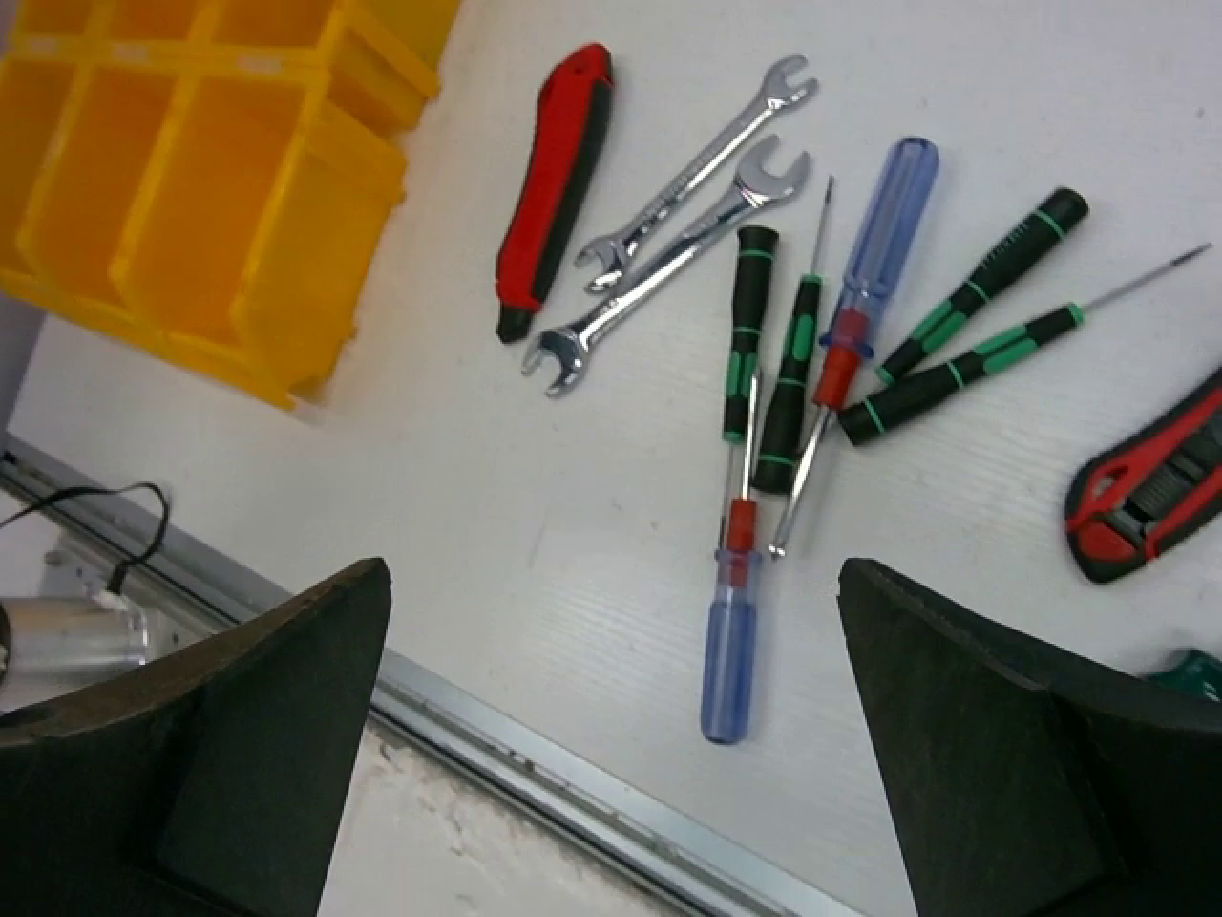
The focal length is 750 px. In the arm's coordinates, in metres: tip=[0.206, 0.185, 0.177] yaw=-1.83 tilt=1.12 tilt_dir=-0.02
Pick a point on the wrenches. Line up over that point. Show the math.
Wrenches: pixel (697, 161)
Spot straight below the gripper: (815, 604)
Offset right in the image ≈ -0.042 m
Offset up in the image ≈ 0.216 m
Image right, in the arm's axes = (cos(yaw), sin(yaw)) = (cos(-1.83), sin(-1.83)) = (-0.256, -0.967)
Image up, in the arm's axes = (-sin(yaw), cos(yaw)) = (0.967, -0.256)
Move = offset right * image right + offset up * image up = -0.042 * (-0.256, -0.967) + 0.216 * (0.967, -0.256) = (0.220, -0.015) m
Target = tip + move = (0.206, 0.185) + (0.220, -0.015) = (0.426, 0.170) m
Length of the move = sqrt(0.220^2 + (-0.015)^2) = 0.221 m
Already lined up (within 0.02 m)? 0.221 >= 0.02, so no
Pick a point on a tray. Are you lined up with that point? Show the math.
Tray: pixel (289, 191)
Spot straight below the gripper: (815, 604)
Offset right in the image ≈ -0.240 m
Offset up in the image ≈ 0.216 m
Image right, in the arm's axes = (cos(yaw), sin(yaw)) = (cos(-1.83), sin(-1.83)) = (-0.256, -0.967)
Image up, in the arm's axes = (-sin(yaw), cos(yaw)) = (0.967, -0.256)
Move = offset right * image right + offset up * image up = -0.240 * (-0.256, -0.967) + 0.216 * (0.967, -0.256) = (0.270, 0.177) m
Target = tip + move = (0.206, 0.185) + (0.270, 0.177) = (0.476, 0.362) m
Length of the move = sqrt(0.270^2 + 0.177^2) = 0.323 m
Lined up (within 0.02 m)? 0.323 >= 0.02, so no
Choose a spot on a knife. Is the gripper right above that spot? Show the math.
Knife: pixel (556, 182)
Spot straight below the gripper: (815, 604)
Offset right in the image ≈ -0.112 m
Offset up in the image ≈ 0.215 m
Image right, in the arm's axes = (cos(yaw), sin(yaw)) = (cos(-1.83), sin(-1.83)) = (-0.256, -0.967)
Image up, in the arm's axes = (-sin(yaw), cos(yaw)) = (0.967, -0.256)
Move = offset right * image right + offset up * image up = -0.112 * (-0.256, -0.967) + 0.215 * (0.967, -0.256) = (0.237, 0.053) m
Target = tip + move = (0.206, 0.185) + (0.237, 0.053) = (0.443, 0.238) m
Length of the move = sqrt(0.237^2 + 0.053^2) = 0.243 m
Lined up (within 0.02 m)? 0.243 >= 0.02, so no
